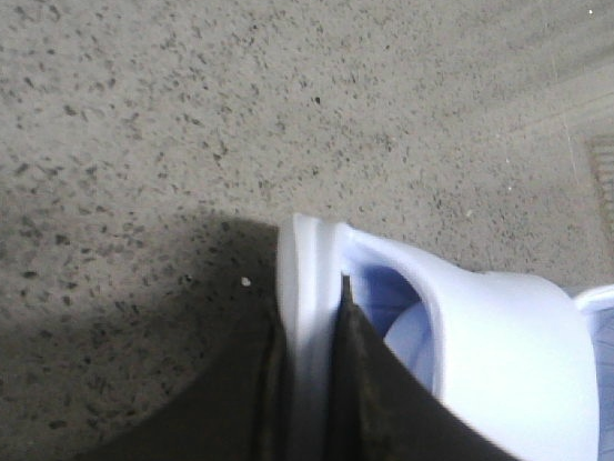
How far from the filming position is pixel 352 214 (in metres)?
0.21

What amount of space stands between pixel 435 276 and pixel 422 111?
0.13 m

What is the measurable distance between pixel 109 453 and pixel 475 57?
317mm

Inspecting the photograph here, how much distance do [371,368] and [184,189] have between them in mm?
93

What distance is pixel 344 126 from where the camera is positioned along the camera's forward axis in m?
0.22

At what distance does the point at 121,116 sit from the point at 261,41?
0.07 m

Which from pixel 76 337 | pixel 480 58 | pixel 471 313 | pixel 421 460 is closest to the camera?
pixel 421 460

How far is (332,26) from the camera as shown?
23.2cm

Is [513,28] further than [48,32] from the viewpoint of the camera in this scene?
Yes

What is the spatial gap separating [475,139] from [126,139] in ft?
0.68

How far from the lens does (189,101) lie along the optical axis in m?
0.17

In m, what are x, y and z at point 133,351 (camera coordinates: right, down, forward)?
(-0.044, 0.031, 0.141)

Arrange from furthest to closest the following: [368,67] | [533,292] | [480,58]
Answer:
[480,58], [368,67], [533,292]

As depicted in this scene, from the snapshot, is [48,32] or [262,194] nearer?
[48,32]

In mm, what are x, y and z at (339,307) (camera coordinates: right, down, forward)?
(7, 17, 122)

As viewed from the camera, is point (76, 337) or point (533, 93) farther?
point (533, 93)

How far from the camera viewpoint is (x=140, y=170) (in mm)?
154

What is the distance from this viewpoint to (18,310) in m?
0.12

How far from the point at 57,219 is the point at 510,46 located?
327 millimetres

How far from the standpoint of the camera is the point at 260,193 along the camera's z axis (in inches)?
7.18

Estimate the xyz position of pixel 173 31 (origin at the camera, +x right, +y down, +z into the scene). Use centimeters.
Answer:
(-4.2, -6.3, 17.2)

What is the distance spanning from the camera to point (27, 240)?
12.9 cm

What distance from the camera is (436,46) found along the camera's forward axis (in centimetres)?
29.3
